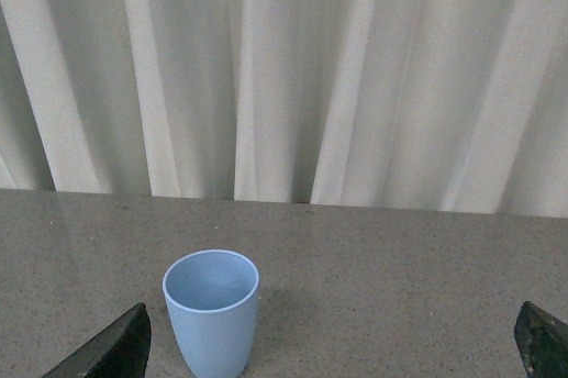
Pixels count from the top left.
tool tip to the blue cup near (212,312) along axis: 6.9 in.
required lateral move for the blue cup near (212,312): Left.
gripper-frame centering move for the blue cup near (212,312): Left: 2.6 in, down: 6.0 in.
